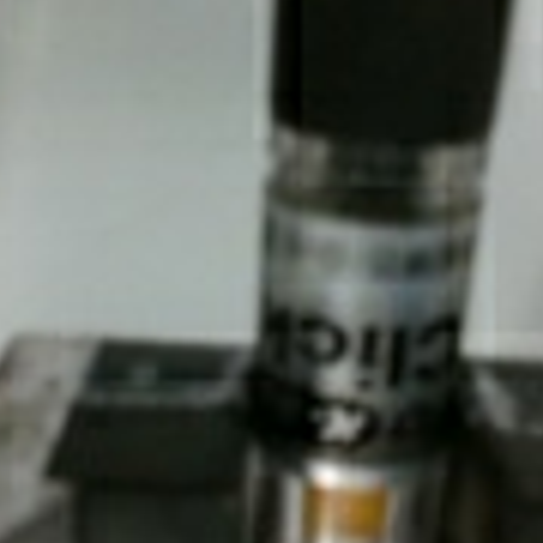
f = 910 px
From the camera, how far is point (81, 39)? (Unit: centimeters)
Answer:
20.8
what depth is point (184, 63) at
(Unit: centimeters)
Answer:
20.9
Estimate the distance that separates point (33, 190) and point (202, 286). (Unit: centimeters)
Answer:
4.8
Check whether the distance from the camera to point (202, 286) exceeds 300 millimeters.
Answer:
No.
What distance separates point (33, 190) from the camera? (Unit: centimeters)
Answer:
22.7
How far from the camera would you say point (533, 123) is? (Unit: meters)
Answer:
0.213
